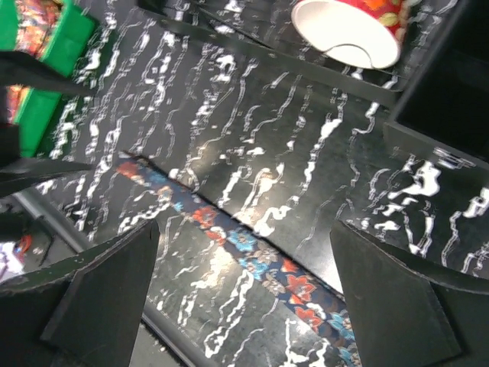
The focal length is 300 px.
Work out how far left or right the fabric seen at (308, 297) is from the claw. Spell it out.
Seven centimetres to the right.

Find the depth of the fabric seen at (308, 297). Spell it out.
Thirty-six centimetres.

